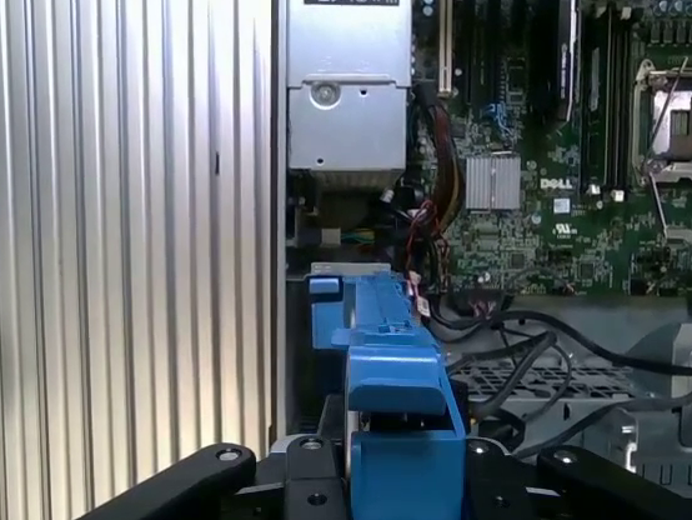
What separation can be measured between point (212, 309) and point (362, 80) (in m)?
0.256

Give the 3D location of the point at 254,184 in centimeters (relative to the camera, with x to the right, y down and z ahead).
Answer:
(-8.0, -6.6, 43.3)

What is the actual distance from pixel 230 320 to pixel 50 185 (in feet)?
0.640

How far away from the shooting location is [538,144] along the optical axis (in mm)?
404

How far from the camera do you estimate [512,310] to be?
41.5 centimetres

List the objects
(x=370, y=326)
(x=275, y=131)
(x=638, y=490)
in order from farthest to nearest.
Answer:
1. (x=275, y=131)
2. (x=370, y=326)
3. (x=638, y=490)

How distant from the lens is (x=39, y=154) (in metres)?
0.423

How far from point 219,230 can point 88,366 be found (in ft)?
0.554

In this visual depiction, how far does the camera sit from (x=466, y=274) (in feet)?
1.342

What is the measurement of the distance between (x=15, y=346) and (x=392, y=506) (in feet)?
1.469

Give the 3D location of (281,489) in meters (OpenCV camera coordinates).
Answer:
(-0.014, 0.050, 0.107)

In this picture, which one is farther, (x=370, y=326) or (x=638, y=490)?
(x=370, y=326)

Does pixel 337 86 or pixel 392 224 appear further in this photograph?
pixel 392 224

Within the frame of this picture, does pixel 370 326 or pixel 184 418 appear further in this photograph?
pixel 184 418

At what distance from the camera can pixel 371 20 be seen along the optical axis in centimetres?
25.9

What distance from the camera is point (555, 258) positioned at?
0.409 meters

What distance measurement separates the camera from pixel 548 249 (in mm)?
409

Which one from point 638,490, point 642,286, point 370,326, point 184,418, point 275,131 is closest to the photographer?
point 638,490

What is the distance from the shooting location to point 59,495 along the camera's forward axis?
434 mm

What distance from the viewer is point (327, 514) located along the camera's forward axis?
0.089m

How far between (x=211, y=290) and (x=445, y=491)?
14.19 inches

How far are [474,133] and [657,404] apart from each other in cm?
23.3

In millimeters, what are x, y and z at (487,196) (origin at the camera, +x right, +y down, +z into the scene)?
(115, -51, 402)
